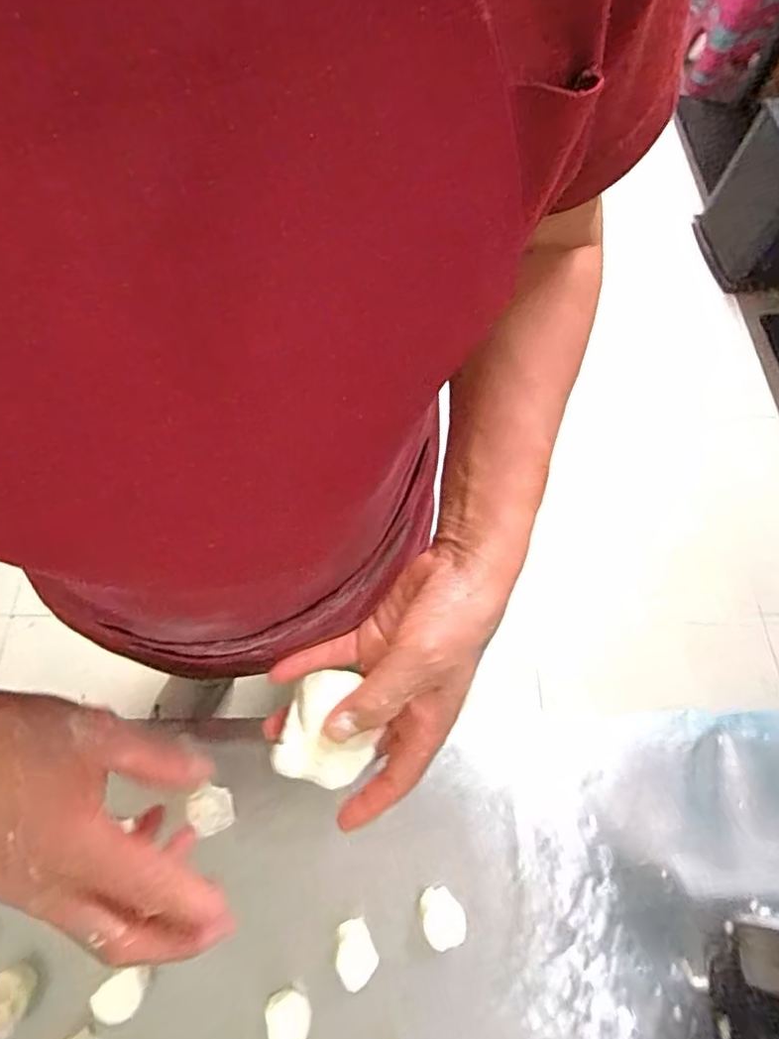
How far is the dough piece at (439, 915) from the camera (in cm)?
47.6
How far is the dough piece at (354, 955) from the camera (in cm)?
46.8
